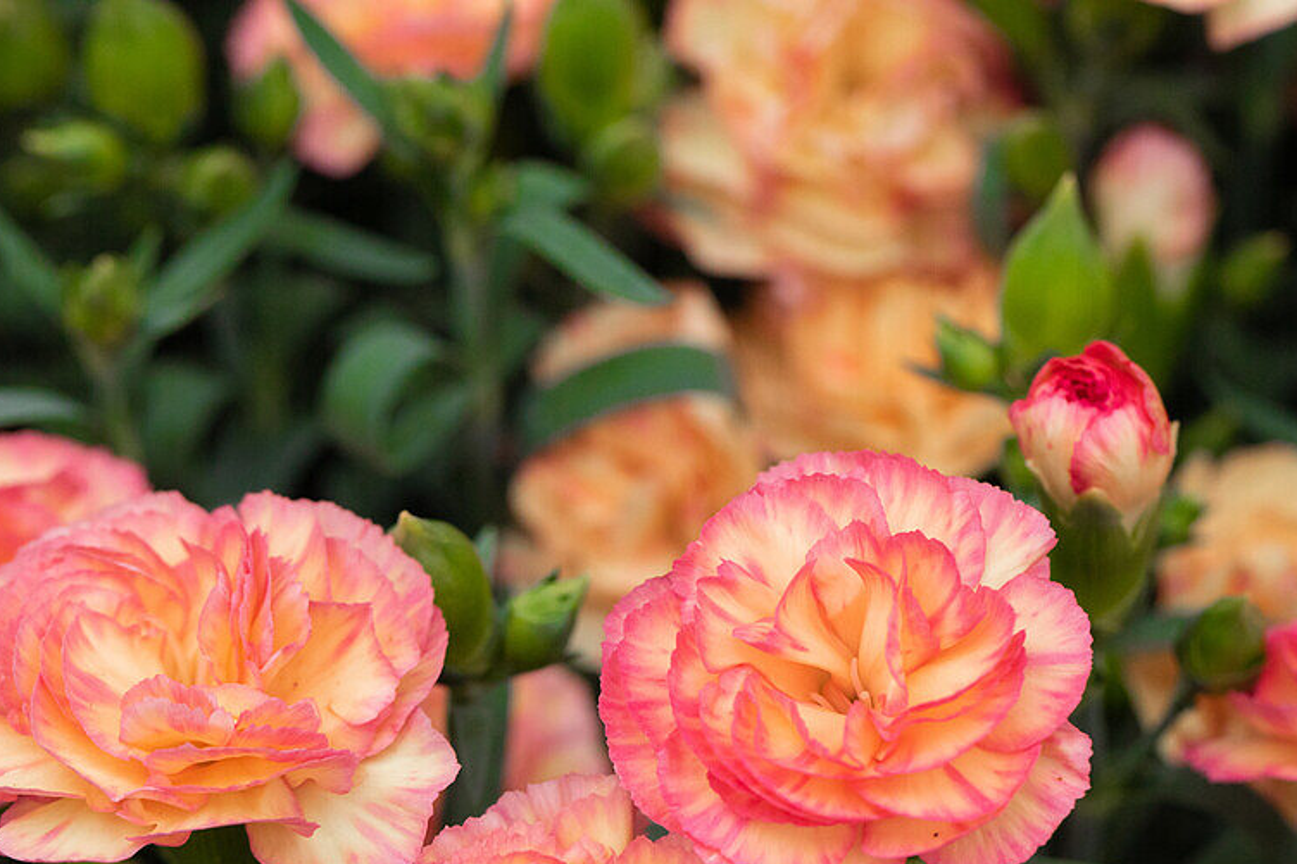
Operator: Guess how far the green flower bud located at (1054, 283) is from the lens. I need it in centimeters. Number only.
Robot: 31.6
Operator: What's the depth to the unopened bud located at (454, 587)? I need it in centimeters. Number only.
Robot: 27.9
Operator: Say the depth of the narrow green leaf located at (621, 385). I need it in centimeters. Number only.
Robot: 36.1
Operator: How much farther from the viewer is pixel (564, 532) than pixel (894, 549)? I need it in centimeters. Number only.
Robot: 10.8
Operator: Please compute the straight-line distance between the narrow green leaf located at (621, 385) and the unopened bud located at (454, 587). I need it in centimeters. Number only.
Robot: 8.7
